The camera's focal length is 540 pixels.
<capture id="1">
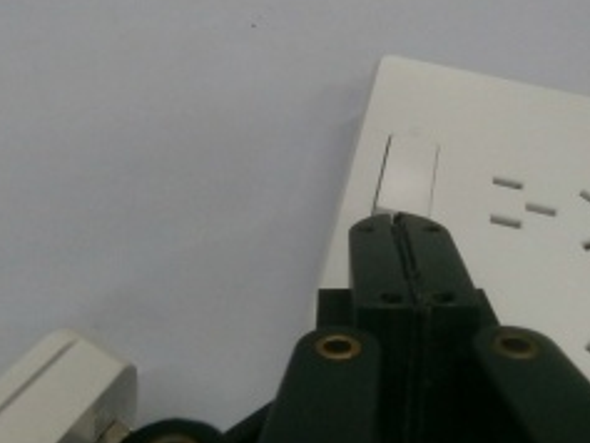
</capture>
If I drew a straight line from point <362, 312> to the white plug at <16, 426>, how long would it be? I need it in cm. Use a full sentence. The white plug at <16, 426> lies at a distance from point <362, 312> of about 6.3 cm.
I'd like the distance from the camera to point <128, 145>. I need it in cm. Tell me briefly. The camera is separated from point <128, 145> by 17.8 cm.
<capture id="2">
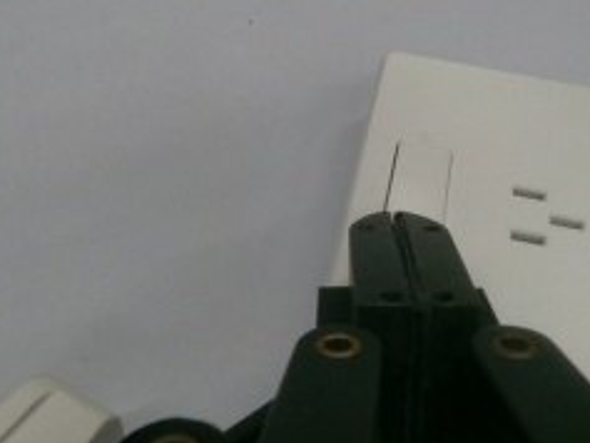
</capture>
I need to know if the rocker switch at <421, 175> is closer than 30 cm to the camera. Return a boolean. True
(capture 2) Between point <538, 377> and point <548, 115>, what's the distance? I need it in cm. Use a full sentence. The segment joining point <538, 377> and point <548, 115> has a length of 9.9 cm.
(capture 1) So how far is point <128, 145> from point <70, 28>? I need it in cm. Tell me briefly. The distance separating point <128, 145> and point <70, 28> is roughly 6.4 cm.
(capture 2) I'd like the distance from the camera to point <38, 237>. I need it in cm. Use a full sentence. The estimated depth of point <38, 237> from the camera is 15.1 cm.
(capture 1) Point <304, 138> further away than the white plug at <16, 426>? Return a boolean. True
